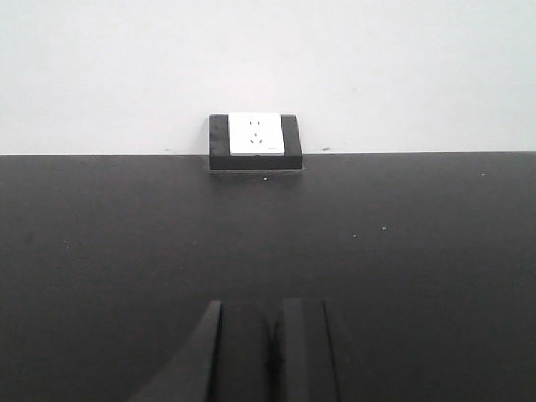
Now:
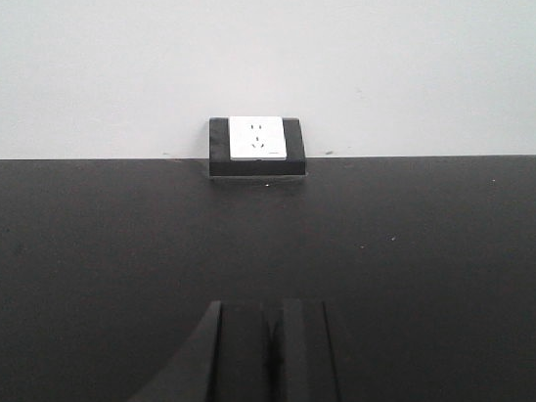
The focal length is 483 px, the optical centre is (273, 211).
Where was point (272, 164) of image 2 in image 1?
[270, 159]
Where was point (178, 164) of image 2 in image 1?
[179, 160]
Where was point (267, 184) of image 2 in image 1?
[265, 178]
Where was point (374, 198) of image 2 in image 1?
[368, 191]
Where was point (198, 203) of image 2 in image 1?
[198, 196]
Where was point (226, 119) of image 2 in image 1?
[225, 116]
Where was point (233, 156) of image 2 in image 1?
[232, 152]
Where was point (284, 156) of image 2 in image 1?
[281, 151]
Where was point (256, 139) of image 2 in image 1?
[255, 135]
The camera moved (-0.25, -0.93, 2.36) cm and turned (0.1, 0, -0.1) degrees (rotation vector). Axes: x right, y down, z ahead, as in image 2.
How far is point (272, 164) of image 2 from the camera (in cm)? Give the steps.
In image 1: (270, 159)
Lens distortion: small
Without the rotation = (270, 159) rotated by (-0.1, 0, 0.1) degrees = (270, 160)
Disparity in y = 160 − 164 = -4 px, too small to triangulate
Depth ≈ 73.3 cm
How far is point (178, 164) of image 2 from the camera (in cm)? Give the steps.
In image 1: (179, 160)
Lens distortion: small
Without the rotation = (179, 160) rotated by (-0.1, 0, 0.1) degrees = (179, 161)
Disparity in y = 161 − 164 = -3 px, too small to triangulate
Depth ≈ 77.4 cm
